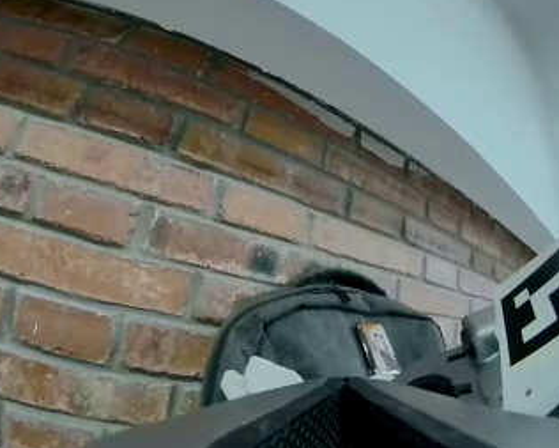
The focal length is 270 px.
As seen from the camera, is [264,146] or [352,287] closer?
[352,287]

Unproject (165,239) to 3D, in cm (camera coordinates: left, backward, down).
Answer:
(12.1, -28.4, 1.5)

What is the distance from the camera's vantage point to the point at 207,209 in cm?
30.9

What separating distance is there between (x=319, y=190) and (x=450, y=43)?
405mm

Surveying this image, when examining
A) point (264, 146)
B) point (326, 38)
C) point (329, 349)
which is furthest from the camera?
point (264, 146)

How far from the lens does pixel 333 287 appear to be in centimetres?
28.7

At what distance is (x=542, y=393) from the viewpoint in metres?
0.047

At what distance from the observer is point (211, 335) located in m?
0.277

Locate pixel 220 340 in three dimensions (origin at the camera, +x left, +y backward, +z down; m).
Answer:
(0.052, -0.215, 0.096)

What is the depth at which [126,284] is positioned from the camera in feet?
0.852

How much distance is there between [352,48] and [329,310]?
0.934ft

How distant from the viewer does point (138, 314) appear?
0.842 ft

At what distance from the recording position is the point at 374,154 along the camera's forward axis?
17.05 inches

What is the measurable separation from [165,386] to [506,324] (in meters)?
0.300

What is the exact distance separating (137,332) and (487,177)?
0.562m

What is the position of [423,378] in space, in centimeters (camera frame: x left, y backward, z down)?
(-9.1, -13.9, 10.1)

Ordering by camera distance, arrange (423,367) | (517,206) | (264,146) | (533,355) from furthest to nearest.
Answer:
1. (517,206)
2. (264,146)
3. (423,367)
4. (533,355)

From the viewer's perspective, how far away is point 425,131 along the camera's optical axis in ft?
1.128

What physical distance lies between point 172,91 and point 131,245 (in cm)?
19.0

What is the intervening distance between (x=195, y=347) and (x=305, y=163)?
0.882 feet

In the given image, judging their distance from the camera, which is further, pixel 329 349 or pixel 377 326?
pixel 377 326

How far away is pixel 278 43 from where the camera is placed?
0.928ft

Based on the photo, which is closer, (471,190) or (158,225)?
(158,225)
